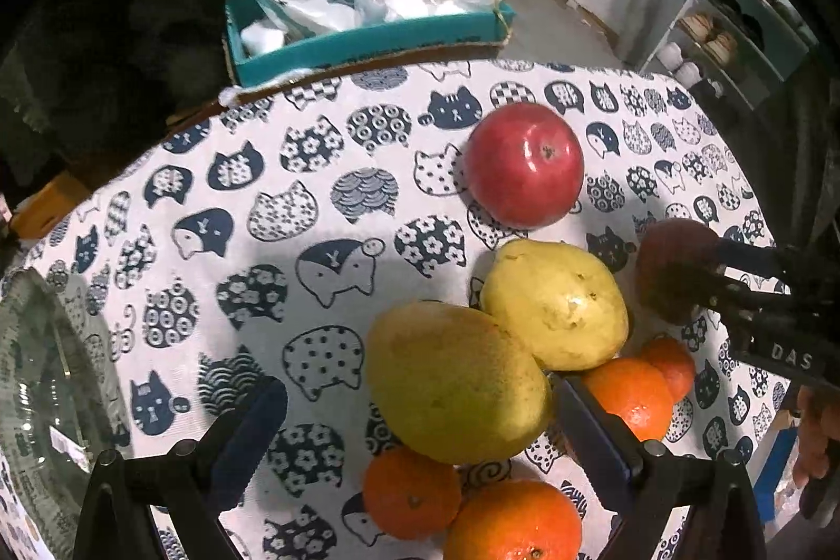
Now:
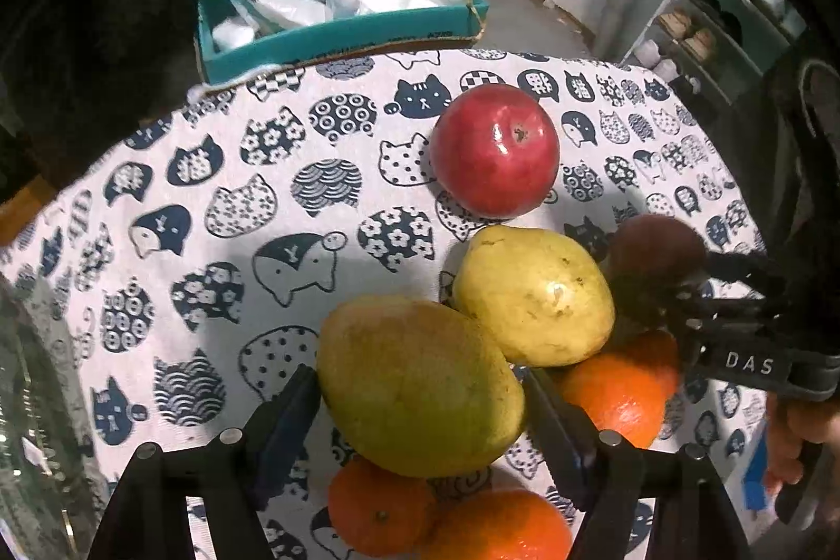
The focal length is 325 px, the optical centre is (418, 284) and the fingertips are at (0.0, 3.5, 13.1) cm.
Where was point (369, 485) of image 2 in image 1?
[401, 473]
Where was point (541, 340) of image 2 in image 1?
[557, 348]
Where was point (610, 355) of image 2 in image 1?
[627, 360]
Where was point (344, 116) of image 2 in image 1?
[380, 126]
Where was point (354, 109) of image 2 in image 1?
[389, 120]
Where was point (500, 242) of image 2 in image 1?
[522, 256]
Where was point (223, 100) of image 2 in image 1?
[261, 108]
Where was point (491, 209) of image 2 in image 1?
[519, 220]
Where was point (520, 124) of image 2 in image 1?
[548, 142]
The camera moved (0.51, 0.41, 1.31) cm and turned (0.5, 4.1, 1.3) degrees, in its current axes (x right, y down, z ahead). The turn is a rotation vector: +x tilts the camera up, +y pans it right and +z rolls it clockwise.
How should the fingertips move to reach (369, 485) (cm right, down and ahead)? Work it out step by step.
In image 1: (401, 473)
Lens distortion: too large to triangulate
Estimated depth ≈ 10.2 cm
Right of the camera ≈ -1.8 cm
Down from the camera ≈ 7.4 cm
From the fingertips = (right, down, depth) − fingertips = (-1.8, 7.4, 10.2) − (0.0, 3.5, 13.1) = (-1.8, 3.9, -2.9) cm
Between the fingers? no
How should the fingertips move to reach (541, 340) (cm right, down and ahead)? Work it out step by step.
In image 1: (557, 348)
Lens distortion: small
Without the rotation = (557, 348) rotated by (-0.5, -4.1, -1.3) degrees = (532, 346)
Parallax in x = 532 − 541 = -9 px, too small to triangulate
Estimated depth ≈ 12.3 cm
Right of the camera ≈ 5.0 cm
Down from the camera ≈ 2.3 cm
From the fingertips = (right, down, depth) − fingertips = (5.0, 2.3, 12.3) − (0.0, 3.5, 13.1) = (5.0, -1.2, -0.8) cm
Between the fingers? maybe
